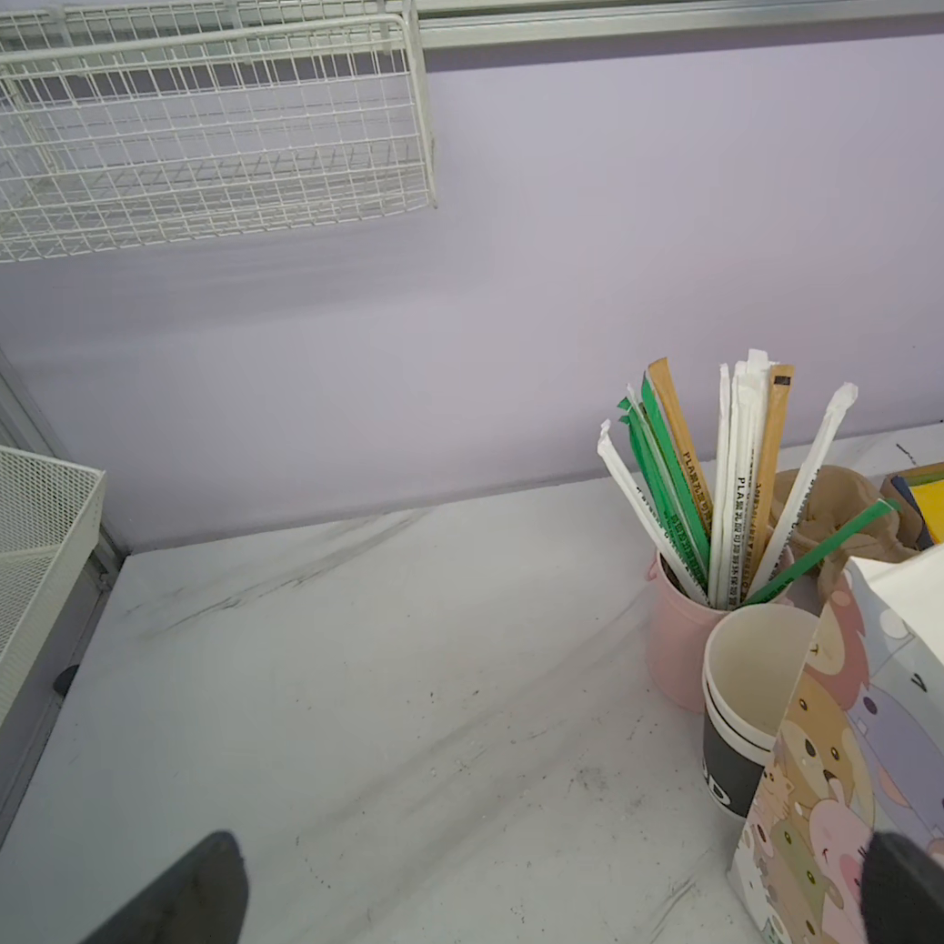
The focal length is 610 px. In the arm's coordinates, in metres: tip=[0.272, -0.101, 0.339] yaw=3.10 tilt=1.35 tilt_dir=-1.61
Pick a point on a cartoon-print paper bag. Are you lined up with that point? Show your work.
Cartoon-print paper bag: pixel (889, 754)
Spot straight below the gripper: below the image
Offset right in the image ~ 0.105 m
Offset up in the image ~ 0.068 m
Image right, in the arm's axes = (cos(yaw), sin(yaw)) = (cos(3.10), sin(3.10)) = (-0.999, 0.042)
Image up, in the arm's axes = (-sin(yaw), cos(yaw)) = (-0.042, -0.999)
Move = offset right * image right + offset up * image up = 0.105 * (-0.999, 0.042) + 0.068 * (-0.042, -0.999) = (-0.108, -0.064) m
New position = tip + move = (0.272, -0.101) + (-0.108, -0.064) = (0.164, -0.165) m
Distance to move = sqrt((-0.108)**2 + (-0.064)**2) = 0.126 m
Lined up (within 0.02 m)? 0.126 >= 0.02, so no
